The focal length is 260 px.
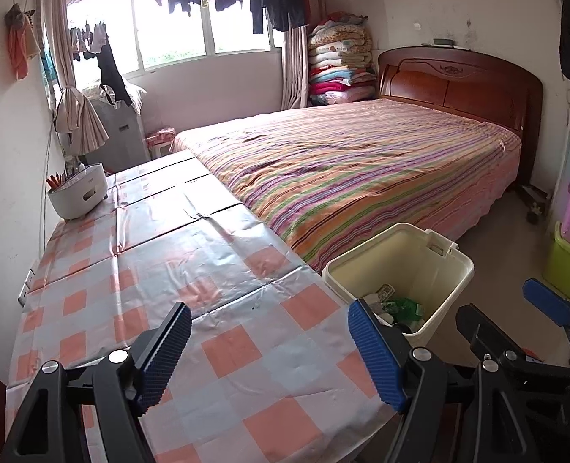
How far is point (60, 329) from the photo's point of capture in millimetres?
280

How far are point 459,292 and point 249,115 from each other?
9.689ft

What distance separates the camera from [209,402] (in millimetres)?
215

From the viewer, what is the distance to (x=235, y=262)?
402 millimetres

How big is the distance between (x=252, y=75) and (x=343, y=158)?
98.25 inches

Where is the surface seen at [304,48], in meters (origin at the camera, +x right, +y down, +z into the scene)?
(0.250, -2.064, 2.405)

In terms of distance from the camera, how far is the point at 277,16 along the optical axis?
76.89 inches

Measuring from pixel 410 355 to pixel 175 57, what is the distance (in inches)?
117.72

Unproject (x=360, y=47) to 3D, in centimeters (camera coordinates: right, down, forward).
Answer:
(84.1, -197.3, 218.7)

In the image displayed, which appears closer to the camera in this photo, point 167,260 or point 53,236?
point 167,260

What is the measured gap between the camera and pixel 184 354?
0.875ft

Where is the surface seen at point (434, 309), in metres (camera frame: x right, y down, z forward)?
(0.282, 0.144, 0.413)

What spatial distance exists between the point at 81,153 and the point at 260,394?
1931mm

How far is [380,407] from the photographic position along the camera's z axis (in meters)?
0.20

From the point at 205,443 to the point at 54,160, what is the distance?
1650 mm

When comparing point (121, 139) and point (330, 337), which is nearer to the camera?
point (330, 337)

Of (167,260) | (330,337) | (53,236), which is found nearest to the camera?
(330,337)

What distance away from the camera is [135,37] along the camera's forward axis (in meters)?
1.73

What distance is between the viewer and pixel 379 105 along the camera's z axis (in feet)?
5.99

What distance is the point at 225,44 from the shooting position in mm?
2300

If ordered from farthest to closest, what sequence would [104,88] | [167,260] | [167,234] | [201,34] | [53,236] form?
[201,34] → [104,88] → [53,236] → [167,234] → [167,260]

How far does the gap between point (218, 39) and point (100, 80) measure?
4.977 feet
